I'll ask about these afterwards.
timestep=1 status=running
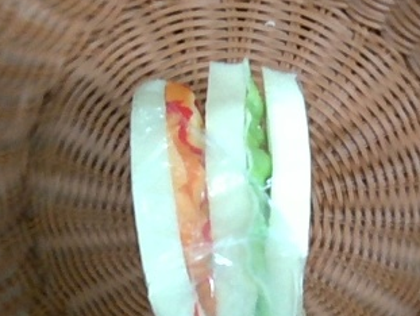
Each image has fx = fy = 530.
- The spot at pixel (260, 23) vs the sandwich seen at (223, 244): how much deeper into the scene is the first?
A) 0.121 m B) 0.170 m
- A
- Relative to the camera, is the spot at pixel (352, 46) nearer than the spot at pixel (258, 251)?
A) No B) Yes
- A
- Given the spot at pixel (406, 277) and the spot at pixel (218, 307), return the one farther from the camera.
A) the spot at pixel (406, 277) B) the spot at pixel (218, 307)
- A
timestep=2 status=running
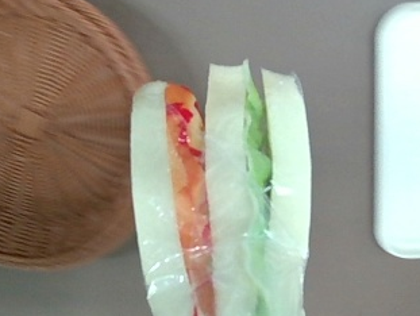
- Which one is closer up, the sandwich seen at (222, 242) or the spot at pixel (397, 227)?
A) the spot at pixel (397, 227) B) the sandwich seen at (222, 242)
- B
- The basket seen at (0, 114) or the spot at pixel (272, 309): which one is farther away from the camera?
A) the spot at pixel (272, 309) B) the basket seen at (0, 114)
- B
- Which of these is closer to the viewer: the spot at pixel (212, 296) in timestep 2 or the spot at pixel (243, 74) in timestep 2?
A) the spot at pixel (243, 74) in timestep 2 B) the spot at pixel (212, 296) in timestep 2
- B
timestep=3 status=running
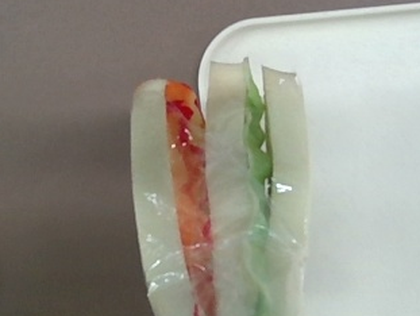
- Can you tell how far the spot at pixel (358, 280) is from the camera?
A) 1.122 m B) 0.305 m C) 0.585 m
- B
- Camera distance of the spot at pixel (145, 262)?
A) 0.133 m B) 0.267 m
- A
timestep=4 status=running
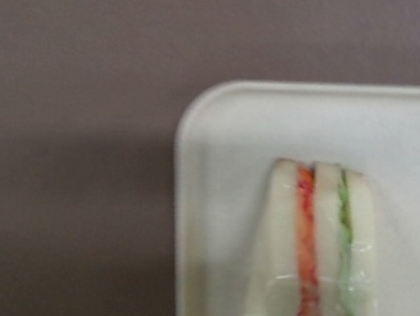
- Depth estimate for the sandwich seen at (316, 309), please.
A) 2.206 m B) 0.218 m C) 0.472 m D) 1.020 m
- B
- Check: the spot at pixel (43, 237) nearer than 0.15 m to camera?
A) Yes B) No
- B
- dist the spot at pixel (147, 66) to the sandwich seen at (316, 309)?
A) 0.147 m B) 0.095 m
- A
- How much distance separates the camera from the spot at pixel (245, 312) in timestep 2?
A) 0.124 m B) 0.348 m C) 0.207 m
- A
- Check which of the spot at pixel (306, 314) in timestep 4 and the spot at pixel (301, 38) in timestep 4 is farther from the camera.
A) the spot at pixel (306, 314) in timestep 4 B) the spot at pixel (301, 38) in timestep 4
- B
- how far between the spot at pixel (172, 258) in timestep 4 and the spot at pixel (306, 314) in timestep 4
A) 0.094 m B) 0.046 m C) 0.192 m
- A
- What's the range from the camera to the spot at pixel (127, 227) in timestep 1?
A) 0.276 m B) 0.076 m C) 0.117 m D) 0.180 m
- A
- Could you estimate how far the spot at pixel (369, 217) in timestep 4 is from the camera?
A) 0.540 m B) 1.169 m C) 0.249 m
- C
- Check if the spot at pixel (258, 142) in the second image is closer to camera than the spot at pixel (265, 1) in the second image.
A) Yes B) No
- A
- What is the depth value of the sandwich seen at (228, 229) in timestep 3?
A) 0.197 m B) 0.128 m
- B
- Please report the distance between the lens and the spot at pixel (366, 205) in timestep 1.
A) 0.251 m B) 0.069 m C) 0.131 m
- A
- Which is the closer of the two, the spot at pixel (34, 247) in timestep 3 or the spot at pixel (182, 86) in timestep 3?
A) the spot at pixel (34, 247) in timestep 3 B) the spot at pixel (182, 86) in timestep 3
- B
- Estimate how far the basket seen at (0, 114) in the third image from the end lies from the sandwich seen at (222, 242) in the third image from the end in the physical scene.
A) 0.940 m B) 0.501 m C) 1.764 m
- B
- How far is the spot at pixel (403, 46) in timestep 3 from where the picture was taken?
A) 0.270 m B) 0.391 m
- A
